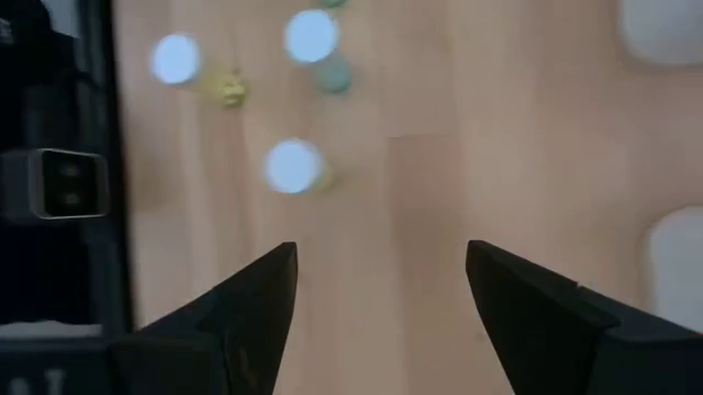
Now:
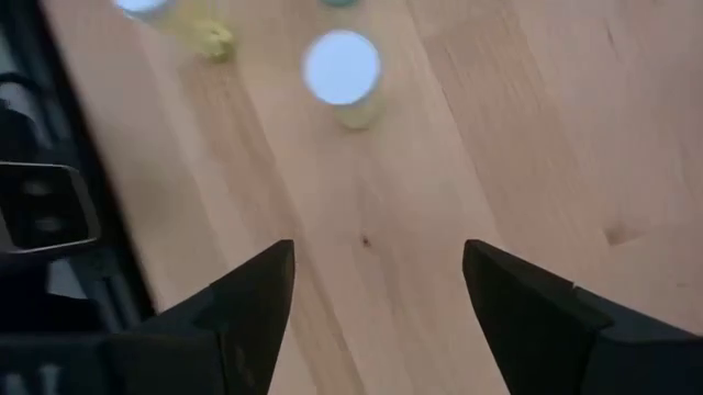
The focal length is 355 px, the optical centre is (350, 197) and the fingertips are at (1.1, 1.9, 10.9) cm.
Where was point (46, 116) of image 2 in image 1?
[94, 108]
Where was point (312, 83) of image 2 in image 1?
[270, 171]
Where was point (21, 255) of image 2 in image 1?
[47, 220]
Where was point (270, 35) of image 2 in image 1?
[273, 98]
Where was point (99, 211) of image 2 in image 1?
[111, 191]
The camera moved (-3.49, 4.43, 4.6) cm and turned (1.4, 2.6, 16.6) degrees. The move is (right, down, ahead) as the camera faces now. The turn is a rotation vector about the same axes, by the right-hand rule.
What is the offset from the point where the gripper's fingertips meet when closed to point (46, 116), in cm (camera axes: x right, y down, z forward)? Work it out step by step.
In image 1: (94, 108)
Lens distortion: small
Corrected for the turn = (94, 108) rotated by (-1.4, -2.6, -16.6) degrees = (55, 196)
Parallax in y = 196 - 116 = 80 px
Pixels from centre = 196 - 197 = -1 px
Depth = (focal length * move down - pixels from centre * move ahead) / parallax = (355 * 4.43 - (-1) * 4.6) / 80 = (1572.65 - (-4.6)) / 80 = 1577.25 / 80 = 19.7 cm
Right of the camera: about -17.1 cm
Down from the camera: about -4.5 cm
Offset = (right, down, depth) - fingertips = (-17.1, -4.5, 19.7) - (1.1, 1.9, 10.9) = (-18.2, -6.4, 8.8) cm
Is that point where the fingertips would close? no
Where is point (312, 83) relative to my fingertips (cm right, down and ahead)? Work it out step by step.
In image 1: (270, 171)
Lens distortion: small
Corrected for the turn = (270, 171) rotated by (-1.4, -2.6, -16.6) degrees = (250, 206)
Parallax in y = 206 - 83 = 123 px
Pixels from centre = 206 - 197 = 9 px
Depth = (focal length * move down - pixels from centre * move ahead) / parallax = (355 * 4.43 - 9 * 4.6) / 123 = (1572.65 - 41.4) / 123 = 1531.25 / 123 = 12.4 cm
Right of the camera = (x - centre x) * depth / focal length = (312 - 350) * 12.4 / 355 = -1.3 cm
Down from the camera = (y - centre y) * depth / focal length = (83 - 197) * 12.4 / 355 = -4.0 cm
Offset = (right, down, depth) - fingertips = (-1.3, -4.0, 12.4) - (1.1, 1.9, 10.9) = (-2.4, -5.9, 1.5) cm
Is that point where the fingertips would close? no
